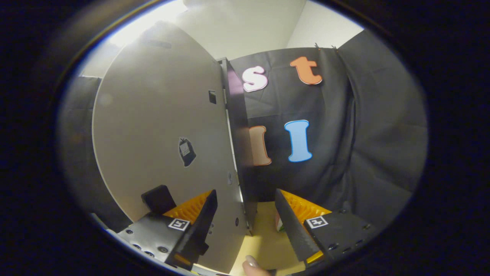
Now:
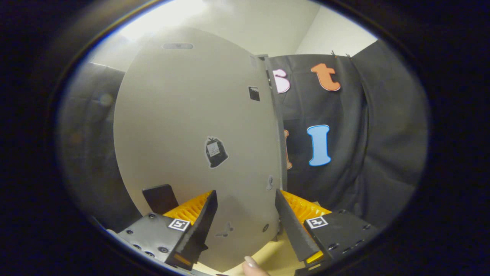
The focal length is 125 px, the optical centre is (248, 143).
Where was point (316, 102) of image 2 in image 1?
[295, 96]
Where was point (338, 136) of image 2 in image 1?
[320, 131]
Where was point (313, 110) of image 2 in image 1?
[291, 106]
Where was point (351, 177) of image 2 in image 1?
[337, 174]
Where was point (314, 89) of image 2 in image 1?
[293, 84]
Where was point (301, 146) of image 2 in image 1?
[279, 142]
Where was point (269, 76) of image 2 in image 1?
[224, 79]
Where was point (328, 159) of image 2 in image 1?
[309, 155]
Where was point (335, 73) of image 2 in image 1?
[316, 66]
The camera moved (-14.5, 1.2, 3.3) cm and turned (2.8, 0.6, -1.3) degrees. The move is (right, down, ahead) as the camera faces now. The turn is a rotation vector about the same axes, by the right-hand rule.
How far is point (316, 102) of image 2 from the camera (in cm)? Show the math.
Same point in image 1: (295, 96)
Lens distortion: too large to triangulate
Depth by eye ≈ 67.4 cm
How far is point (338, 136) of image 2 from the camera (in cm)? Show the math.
Same point in image 1: (320, 131)
Lens distortion: too large to triangulate
Depth by eye ≈ 65.0 cm
